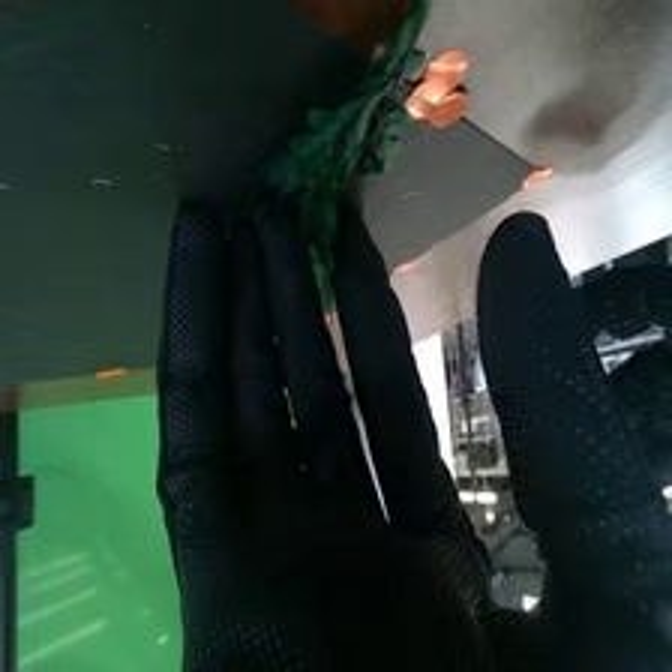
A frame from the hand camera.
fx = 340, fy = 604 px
Query: How far away from the viewer does the leafy sprig sit (millimeters)? Spell it out.
Result: ninety-seven millimetres
Query: I want to know how far pixel [160, 631] is from the camera. [millimeters] Spell it out.
Result: one thousand one hundred thirty-eight millimetres
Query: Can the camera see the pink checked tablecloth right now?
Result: no
